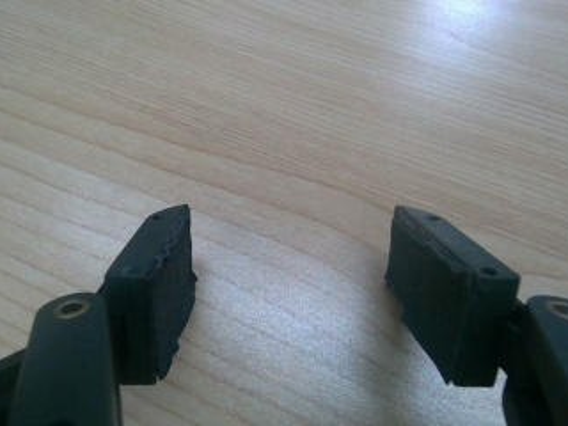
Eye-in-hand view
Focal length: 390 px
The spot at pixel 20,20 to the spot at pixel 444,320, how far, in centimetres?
20.3 centimetres or so.
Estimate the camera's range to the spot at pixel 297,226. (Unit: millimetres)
Close to 119 millimetres.
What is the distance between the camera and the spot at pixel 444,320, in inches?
2.9 inches.
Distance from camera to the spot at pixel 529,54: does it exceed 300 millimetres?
No
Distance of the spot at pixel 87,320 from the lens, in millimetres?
Estimated at 58 millimetres.
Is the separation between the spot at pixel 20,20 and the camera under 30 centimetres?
Yes
